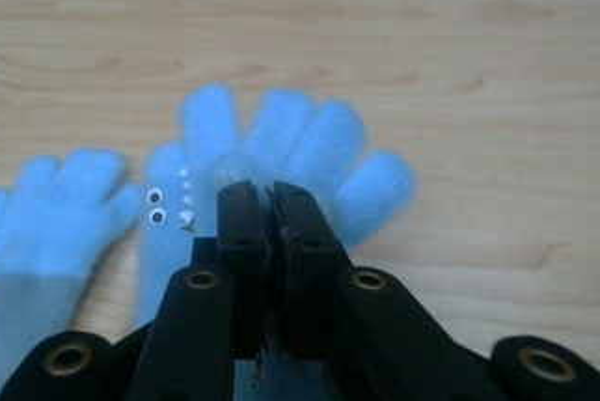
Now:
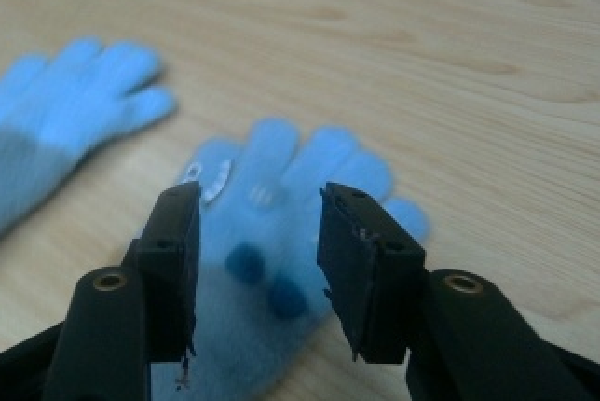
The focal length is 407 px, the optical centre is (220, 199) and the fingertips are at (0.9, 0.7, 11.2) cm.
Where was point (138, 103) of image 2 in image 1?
[120, 204]
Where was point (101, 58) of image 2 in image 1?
[63, 172]
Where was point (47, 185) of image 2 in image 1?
[67, 315]
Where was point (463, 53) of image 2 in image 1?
[373, 74]
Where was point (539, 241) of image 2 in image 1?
[496, 209]
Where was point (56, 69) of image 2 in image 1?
[22, 198]
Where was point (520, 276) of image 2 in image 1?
[497, 242]
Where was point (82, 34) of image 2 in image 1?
[32, 154]
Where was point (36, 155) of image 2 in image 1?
[43, 289]
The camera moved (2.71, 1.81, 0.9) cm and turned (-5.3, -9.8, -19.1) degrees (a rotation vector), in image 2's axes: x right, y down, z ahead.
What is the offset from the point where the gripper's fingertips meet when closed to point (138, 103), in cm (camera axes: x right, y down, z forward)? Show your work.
Same point in image 1: (120, 204)
Lens distortion: small
Corrected for the turn = (120, 204) rotated by (5.3, 9.8, 19.1) degrees = (200, 146)
Parallax in x = 200 - 138 = 62 px
Pixels from centre = 200 - 220 = -20 px
Depth = (focal length * move right - pixels from centre * move ahead) / parallax = (407 * 2.71 - (-20) * 0.9) / 62 = (1102.97 - (-18)) / 62 = 1120.97 / 62 = 18.1 cm
Right of the camera = (x - centre x) * depth / focal length = (138 - 220) * 18.1 / 407 = -3.6 cm
Down from the camera = (y - centre y) * depth / focal length = (103 - 199) * 18.1 / 407 = -4.3 cm
From the fingertips = (right, down, depth) - fingertips = (-3.6, -4.3, 18.1) - (0.9, 0.7, 11.2) = (-4.5, -5.0, 6.9) cm
Between the fingers? no
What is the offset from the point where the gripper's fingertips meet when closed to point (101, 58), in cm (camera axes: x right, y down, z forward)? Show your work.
Same point in image 1: (63, 172)
Lens distortion: small
Corrected for the turn = (63, 172) rotated by (5.3, 9.8, 19.1) degrees = (159, 99)
Parallax in x = 159 - 101 = 58 px
Pixels from centre = 159 - 220 = -61 px
Depth = (focal length * move right - pixels from centre * move ahead) / parallax = (407 * 2.71 - (-61) * 0.9) / 58 = (1102.97 - (-54.9)) / 58 = 1157.87 / 58 = 20.0 cm
Right of the camera = (x - centre x) * depth / focal length = (101 - 220) * 20.0 / 407 = -5.8 cm
Down from the camera = (y - centre y) * depth / focal length = (58 - 199) * 20.0 / 407 = -6.9 cm
From the fingertips = (right, down, depth) - fingertips = (-5.8, -6.9, 20.0) - (0.9, 0.7, 11.2) = (-6.7, -7.6, 8.8) cm
Between the fingers? no
